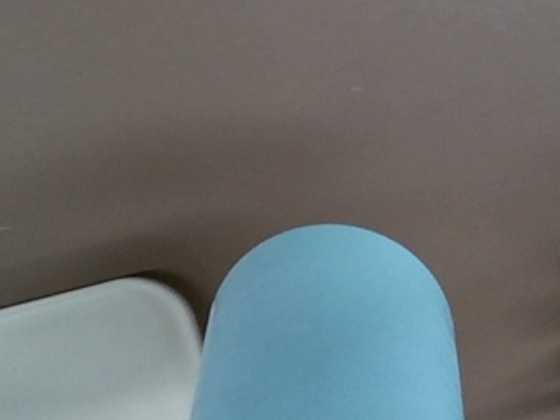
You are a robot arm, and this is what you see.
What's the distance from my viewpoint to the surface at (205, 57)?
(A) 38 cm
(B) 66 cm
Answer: (A) 38 cm
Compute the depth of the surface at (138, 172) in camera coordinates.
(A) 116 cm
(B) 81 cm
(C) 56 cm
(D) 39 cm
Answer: (D) 39 cm
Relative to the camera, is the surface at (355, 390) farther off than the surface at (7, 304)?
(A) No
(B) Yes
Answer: (A) No
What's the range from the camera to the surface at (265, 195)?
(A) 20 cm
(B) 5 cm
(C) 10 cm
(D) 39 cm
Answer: (D) 39 cm
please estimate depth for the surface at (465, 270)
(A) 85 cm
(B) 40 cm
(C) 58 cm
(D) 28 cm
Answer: (B) 40 cm
